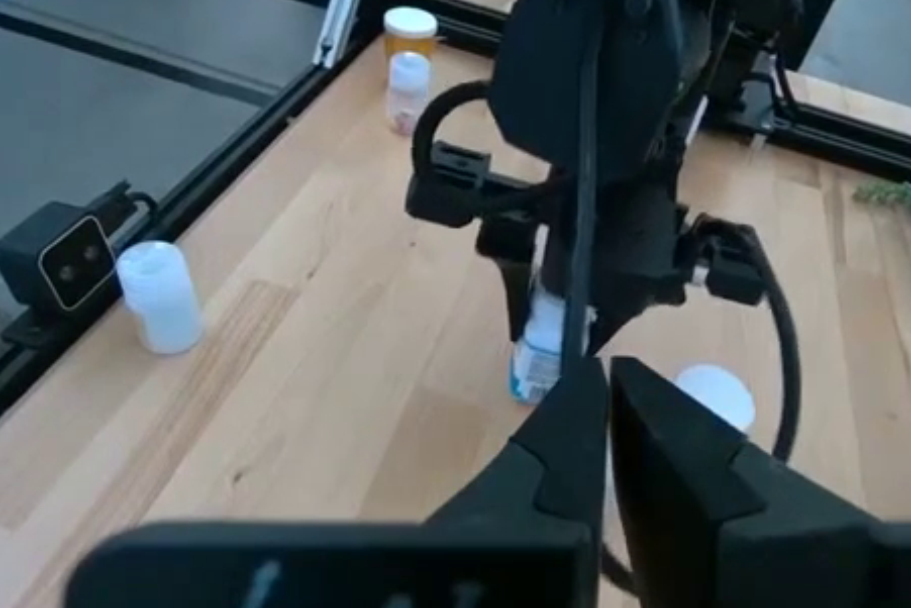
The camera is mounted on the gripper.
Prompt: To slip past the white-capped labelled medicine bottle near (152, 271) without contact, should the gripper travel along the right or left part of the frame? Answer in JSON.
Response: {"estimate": "right"}

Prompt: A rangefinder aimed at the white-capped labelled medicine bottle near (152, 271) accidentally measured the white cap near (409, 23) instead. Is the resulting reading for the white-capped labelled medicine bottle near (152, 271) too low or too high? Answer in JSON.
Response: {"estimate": "too high"}

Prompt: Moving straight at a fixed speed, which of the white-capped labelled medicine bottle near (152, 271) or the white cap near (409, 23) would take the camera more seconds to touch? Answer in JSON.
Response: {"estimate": "the white cap"}

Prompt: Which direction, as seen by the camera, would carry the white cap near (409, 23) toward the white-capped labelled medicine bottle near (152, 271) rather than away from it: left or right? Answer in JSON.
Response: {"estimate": "left"}

